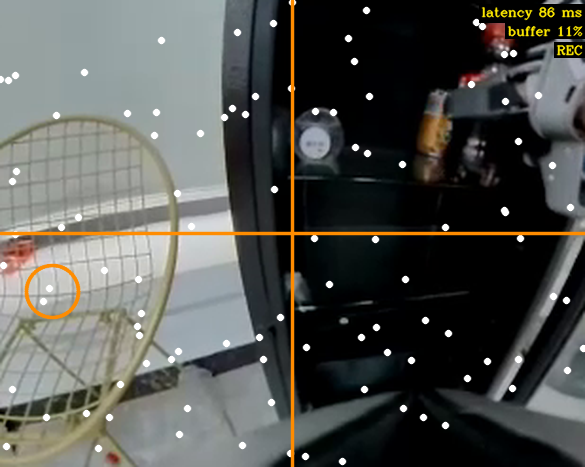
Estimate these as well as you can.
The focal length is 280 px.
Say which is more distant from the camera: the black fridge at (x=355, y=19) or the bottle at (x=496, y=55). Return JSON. {"answer": "black fridge"}
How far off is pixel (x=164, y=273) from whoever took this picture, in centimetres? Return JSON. {"answer_cm": 67.4}
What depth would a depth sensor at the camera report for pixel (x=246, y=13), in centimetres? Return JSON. {"answer_cm": 16.8}
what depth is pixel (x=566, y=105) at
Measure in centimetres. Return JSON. {"answer_cm": 9.6}
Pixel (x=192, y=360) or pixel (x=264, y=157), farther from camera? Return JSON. {"answer": "pixel (x=192, y=360)"}
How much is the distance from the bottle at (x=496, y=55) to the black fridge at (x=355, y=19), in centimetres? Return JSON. {"answer_cm": 29.0}
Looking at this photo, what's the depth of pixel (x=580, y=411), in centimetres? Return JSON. {"answer_cm": 48.6}
